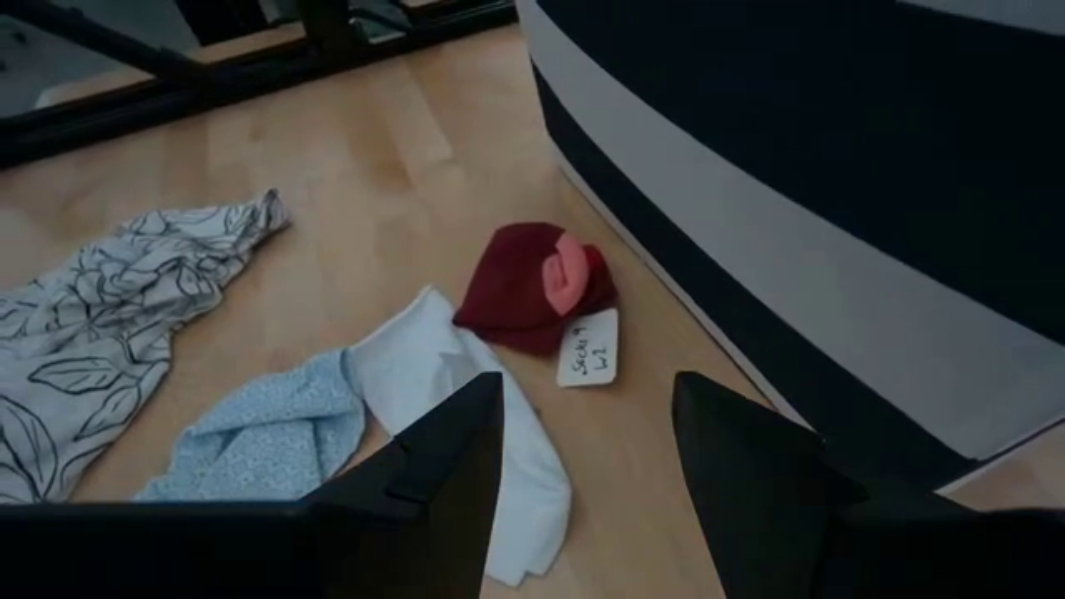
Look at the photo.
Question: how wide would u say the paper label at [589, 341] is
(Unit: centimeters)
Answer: About 3 cm.

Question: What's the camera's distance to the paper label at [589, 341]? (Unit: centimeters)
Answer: About 33 cm.

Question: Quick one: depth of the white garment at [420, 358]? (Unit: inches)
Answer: I'd say 13 in.

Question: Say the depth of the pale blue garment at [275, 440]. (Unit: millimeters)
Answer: The depth is 294 mm.

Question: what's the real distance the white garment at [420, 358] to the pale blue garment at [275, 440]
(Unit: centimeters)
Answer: Close to 9 cm.

